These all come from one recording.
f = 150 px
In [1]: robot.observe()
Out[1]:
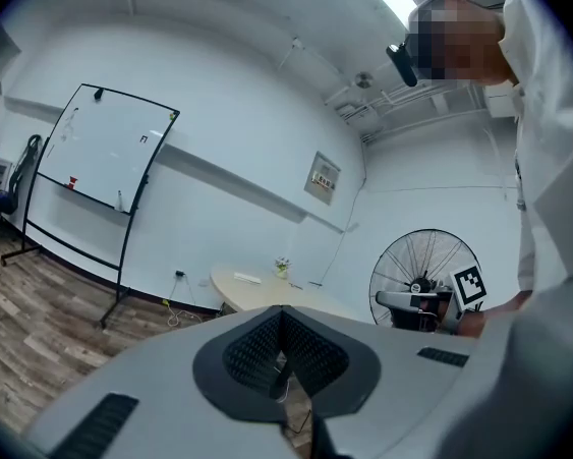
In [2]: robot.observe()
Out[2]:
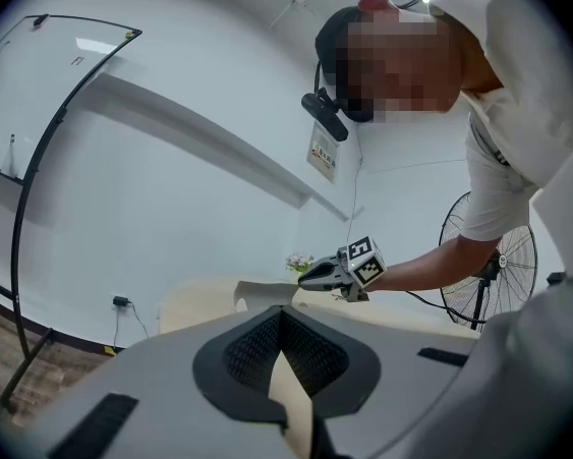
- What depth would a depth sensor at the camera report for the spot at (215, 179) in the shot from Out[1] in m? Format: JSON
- {"estimate_m": 1.4}
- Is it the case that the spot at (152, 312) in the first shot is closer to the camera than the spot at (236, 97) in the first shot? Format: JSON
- {"estimate": true}
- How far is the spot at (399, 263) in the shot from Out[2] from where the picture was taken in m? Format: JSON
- {"estimate_m": 1.3}
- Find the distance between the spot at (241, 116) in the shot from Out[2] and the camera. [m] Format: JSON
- {"estimate_m": 0.8}
